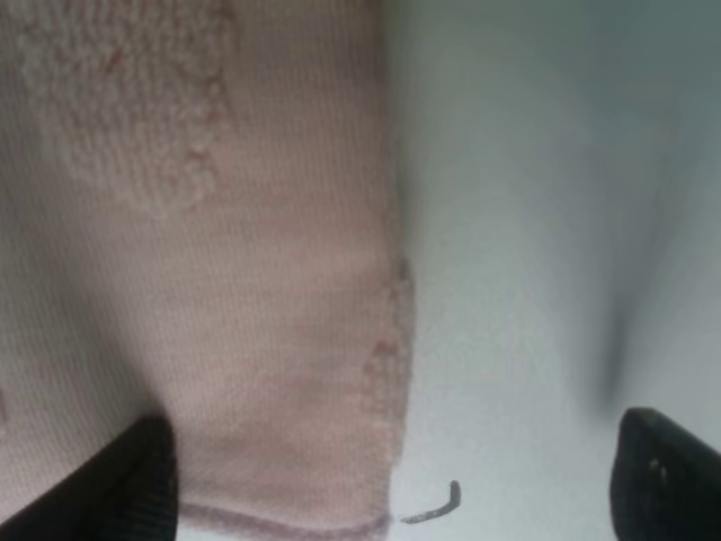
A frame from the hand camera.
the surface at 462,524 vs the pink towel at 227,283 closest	pink towel at 227,283
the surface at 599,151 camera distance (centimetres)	10.2
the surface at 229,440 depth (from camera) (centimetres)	11.4
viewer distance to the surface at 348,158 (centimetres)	9.6
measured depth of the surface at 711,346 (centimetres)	11.7
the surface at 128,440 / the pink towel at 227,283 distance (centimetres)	2.6
